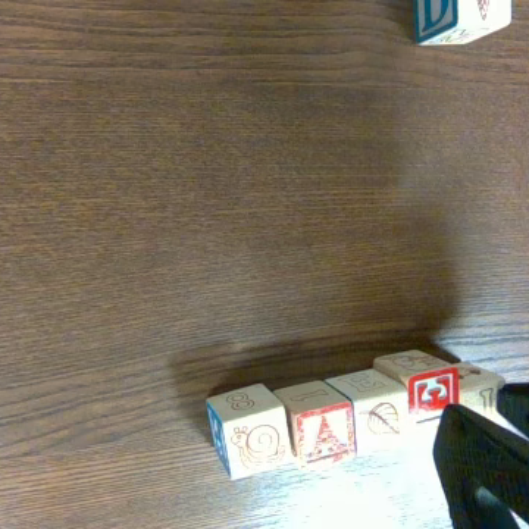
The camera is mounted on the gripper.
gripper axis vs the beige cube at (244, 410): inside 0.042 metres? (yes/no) No.
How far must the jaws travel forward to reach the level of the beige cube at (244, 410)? Roughly 9.9 centimetres.
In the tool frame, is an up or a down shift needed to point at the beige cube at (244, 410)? Down.
